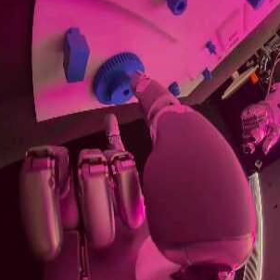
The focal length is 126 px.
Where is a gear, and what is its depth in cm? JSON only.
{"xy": [118, 77], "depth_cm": 11.6}
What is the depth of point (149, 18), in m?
0.08
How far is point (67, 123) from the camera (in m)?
0.15
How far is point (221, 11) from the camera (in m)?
0.12
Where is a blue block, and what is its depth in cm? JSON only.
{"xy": [76, 54], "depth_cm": 5.9}
